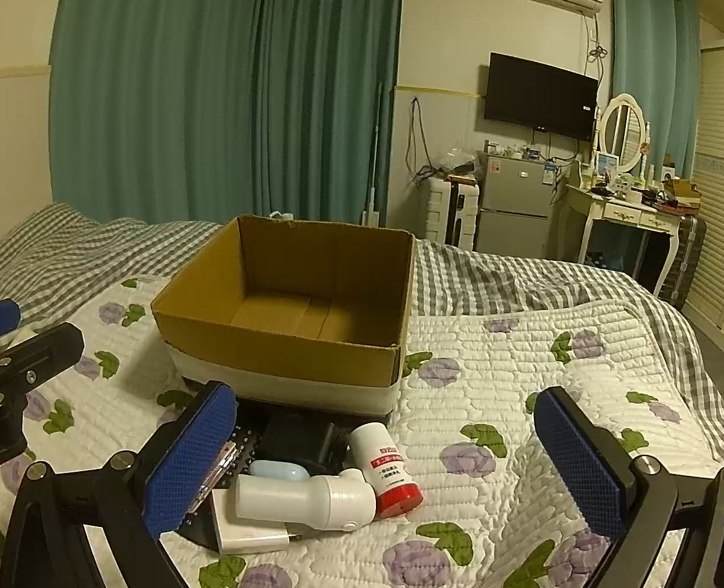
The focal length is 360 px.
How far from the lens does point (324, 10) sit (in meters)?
1.767

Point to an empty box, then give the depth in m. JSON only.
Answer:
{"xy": [294, 350], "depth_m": 0.264}

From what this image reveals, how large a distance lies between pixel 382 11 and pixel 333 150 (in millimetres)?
992

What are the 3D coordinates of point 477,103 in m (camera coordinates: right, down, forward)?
(0.685, -1.152, 1.872)

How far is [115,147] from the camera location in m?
1.030

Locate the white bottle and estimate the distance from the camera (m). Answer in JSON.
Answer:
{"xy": [303, 501], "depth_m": 0.206}

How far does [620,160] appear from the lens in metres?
1.740

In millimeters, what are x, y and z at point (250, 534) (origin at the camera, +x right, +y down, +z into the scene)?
(-80, 166, 198)

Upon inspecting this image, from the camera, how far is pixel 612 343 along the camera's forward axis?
36.3 cm

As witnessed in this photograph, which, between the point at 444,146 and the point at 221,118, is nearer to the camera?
the point at 221,118

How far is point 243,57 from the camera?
176.9 centimetres

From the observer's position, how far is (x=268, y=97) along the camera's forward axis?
2.040m

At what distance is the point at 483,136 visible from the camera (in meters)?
1.943

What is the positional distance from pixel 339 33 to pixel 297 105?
55.3cm

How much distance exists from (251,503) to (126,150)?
1.399 m

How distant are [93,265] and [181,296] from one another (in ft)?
0.949

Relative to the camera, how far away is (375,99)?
6.654 ft

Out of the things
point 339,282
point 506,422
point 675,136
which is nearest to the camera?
point 506,422
